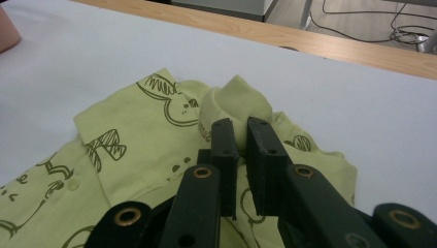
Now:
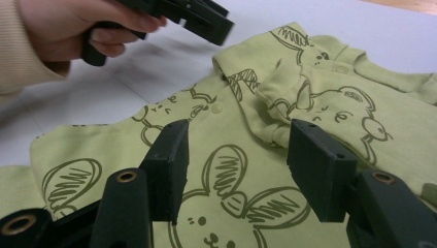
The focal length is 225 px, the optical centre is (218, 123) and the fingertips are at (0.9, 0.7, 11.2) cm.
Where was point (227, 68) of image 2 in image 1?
[86, 133]
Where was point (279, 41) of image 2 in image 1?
[146, 93]
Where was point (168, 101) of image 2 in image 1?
[16, 183]
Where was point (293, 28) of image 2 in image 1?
[161, 76]
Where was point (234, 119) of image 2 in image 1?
[93, 194]
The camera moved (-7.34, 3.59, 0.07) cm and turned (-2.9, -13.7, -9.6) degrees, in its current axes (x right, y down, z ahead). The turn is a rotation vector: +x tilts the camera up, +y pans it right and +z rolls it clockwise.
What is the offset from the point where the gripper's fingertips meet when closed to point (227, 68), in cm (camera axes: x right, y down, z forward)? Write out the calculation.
Same point in image 1: (86, 133)
Lens distortion: small
Without the rotation = (86, 133) rotated by (2.9, 13.7, 9.6) degrees = (151, 105)
Shift in x = 151 − 227 = -76 px
Pixels from centre = 151 − 218 = -67 px
Depth = (focal length × move right − pixels from centre × move ahead) / shift = (225 × (-7.34) − (-67) × 0.07) / (-76) = (-1651.5 − (-4.69)) / (-76) = -1646.81 / (-76) = 21.7 cm
Right of the camera = (x − centre x) × depth / focal length = (227 − 218) × 21.7 / 225 = 0.9 cm
Down from the camera = (y − centre y) × depth / focal length = (68 − 123) × 21.7 / 225 = -5.3 cm
From the fingertips = (right, down, depth) − fingertips = (0.9, -5.3, 21.7) − (0.9, 0.7, 11.2) = (0.0, -6.0, 10.5) cm
Is that point where the fingertips would close? no
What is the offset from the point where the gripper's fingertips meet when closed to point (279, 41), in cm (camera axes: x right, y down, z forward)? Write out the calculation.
Same point in image 1: (146, 93)
Lens distortion: small
Without the rotation = (146, 93) rotated by (2.9, 13.7, 9.6) degrees = (208, 76)
Shift in x = 208 − 279 = -71 px
Pixels from centre = 208 − 218 = -10 px
Depth = (focal length × move right − pixels from centre × move ahead) / shift = (225 × (-7.34) − (-10) × 0.07) / (-71) = (-1651.5 − (-0.7)) / (-71) = -1650.8 / (-71) = 23.3 cm
Right of the camera = (x − centre x) × depth / focal length = (279 − 218) × 23.3 / 225 = 6.3 cm
Down from the camera = (y − centre y) × depth / focal length = (41 − 123) × 23.3 / 225 = -8.5 cm
From the fingertips = (right, down, depth) − fingertips = (6.3, -8.5, 23.3) − (0.9, 0.7, 11.2) = (5.4, -9.2, 12.1) cm
Is that point where the fingertips would close? no
